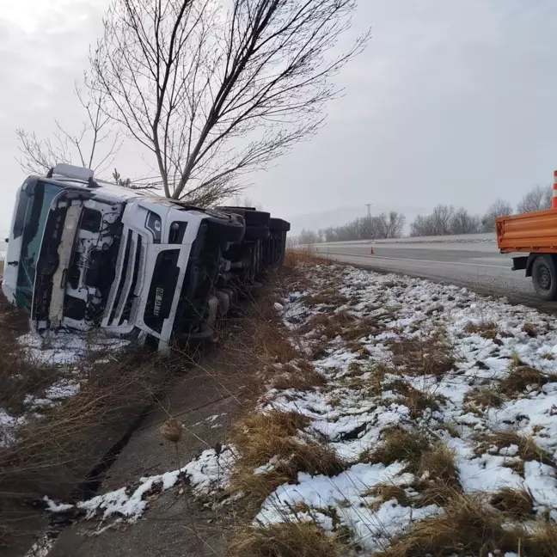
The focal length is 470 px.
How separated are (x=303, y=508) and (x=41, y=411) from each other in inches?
102

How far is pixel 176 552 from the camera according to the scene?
251cm

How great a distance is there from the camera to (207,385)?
5.13 metres

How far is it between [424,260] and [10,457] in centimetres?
1354

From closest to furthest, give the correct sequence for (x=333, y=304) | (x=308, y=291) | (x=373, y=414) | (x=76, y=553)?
(x=76, y=553) < (x=373, y=414) < (x=333, y=304) < (x=308, y=291)

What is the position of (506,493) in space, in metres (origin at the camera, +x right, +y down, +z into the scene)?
(1.16, 1.09, 2.37)

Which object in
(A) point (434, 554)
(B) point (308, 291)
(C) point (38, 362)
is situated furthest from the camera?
(B) point (308, 291)

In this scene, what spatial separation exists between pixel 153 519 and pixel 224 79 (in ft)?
32.6

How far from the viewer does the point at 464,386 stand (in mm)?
3787

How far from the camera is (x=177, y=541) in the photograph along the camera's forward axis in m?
2.59

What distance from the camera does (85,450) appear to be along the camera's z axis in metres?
3.72

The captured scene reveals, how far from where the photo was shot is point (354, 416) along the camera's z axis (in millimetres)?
3623

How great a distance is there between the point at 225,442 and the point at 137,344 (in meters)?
2.29

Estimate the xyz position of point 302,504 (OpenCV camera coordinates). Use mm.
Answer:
(134, 1234, 2559)

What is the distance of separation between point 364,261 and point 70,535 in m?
14.6

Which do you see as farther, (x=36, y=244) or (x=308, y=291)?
(x=308, y=291)

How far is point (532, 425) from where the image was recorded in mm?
3012

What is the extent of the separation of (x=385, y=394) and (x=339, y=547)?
1.78 metres

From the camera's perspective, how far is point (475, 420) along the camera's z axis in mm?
3225

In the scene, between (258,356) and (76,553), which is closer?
(76,553)

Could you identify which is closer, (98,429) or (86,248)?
(98,429)

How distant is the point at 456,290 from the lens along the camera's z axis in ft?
24.6

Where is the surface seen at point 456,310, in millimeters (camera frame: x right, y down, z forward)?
(2345, 424, 6152)
